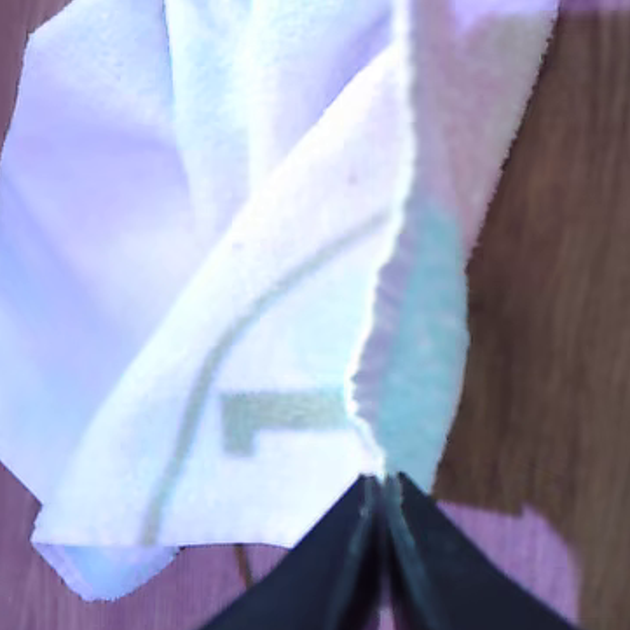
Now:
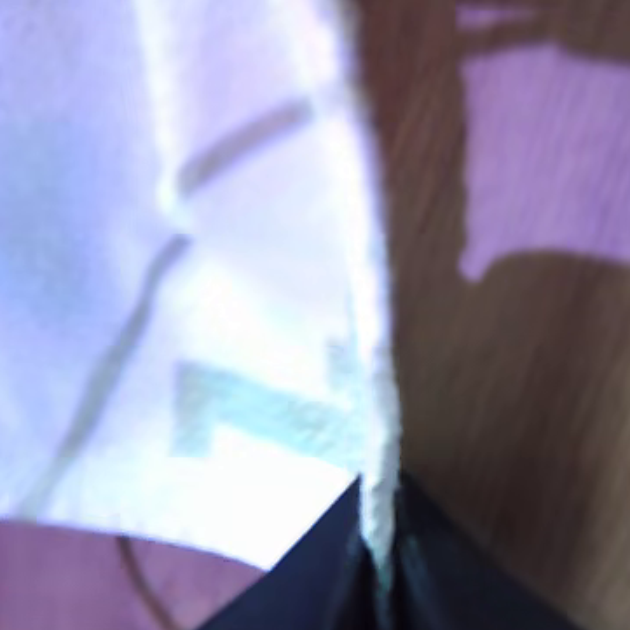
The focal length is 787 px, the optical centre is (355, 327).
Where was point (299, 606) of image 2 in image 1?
on the gripper
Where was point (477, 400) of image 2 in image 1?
out of view
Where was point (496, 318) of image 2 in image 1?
out of view
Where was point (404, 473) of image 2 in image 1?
on the gripper
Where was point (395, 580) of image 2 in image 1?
on the gripper
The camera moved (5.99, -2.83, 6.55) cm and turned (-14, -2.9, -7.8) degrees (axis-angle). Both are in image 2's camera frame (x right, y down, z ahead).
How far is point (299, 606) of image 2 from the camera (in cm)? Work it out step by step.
Same point in image 1: it moves with the camera, so can't triangulate
Depth by eye: about 8.9 cm
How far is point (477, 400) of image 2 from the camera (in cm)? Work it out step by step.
Same point in image 1: out of view, so can't triangulate
Depth by eye: about 12.5 cm
